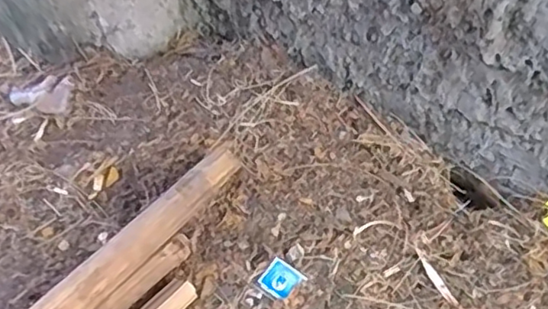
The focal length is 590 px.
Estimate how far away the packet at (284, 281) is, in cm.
101.5
